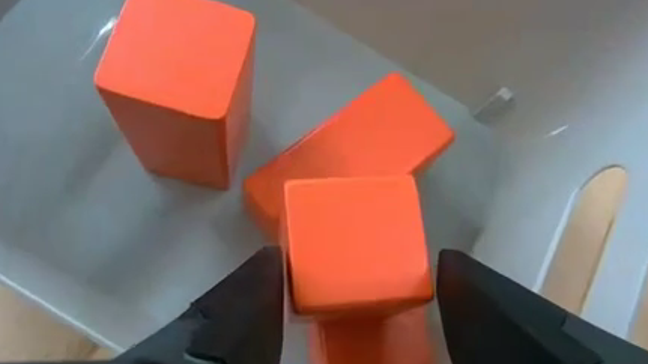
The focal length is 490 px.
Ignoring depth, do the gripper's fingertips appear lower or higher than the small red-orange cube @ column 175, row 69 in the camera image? Lower
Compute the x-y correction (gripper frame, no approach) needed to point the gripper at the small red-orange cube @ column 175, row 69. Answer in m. Left 0.045 metres, up 0.043 metres
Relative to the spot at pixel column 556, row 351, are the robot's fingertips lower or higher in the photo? Higher
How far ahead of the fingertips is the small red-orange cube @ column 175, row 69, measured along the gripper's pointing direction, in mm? Approximately 14 millimetres
